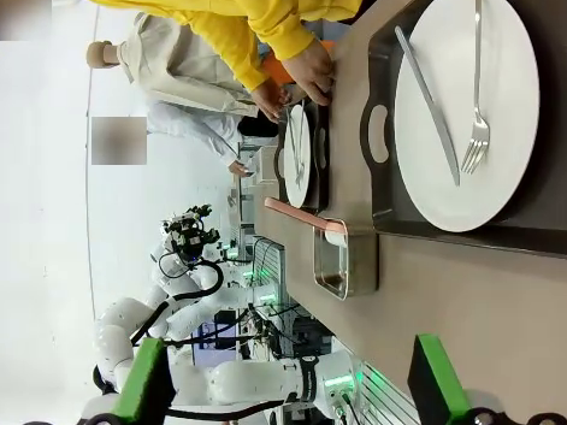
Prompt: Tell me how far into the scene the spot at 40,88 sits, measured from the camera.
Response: That's 333.6 centimeters.

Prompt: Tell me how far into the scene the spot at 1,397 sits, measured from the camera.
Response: That's 324.3 centimeters.

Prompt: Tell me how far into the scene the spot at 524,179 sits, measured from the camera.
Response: That's 34.9 centimeters.

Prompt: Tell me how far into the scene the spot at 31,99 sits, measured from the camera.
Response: That's 332.1 centimeters.

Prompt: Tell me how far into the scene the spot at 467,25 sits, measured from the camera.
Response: That's 39.5 centimeters.

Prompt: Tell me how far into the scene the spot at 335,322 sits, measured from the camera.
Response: That's 86.7 centimeters.

